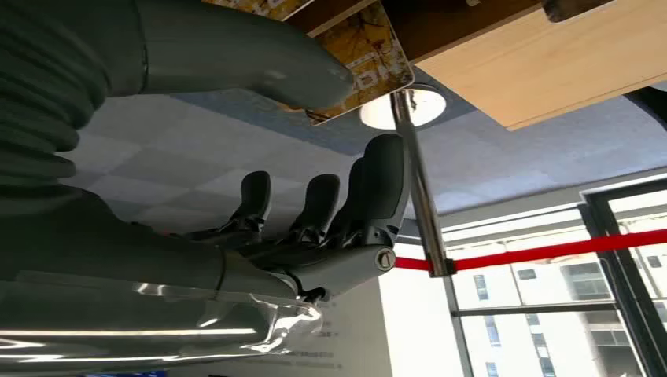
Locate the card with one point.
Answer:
[363,59]

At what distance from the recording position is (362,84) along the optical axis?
162mm

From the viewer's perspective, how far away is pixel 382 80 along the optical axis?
6.21 inches

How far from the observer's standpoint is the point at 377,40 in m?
0.157
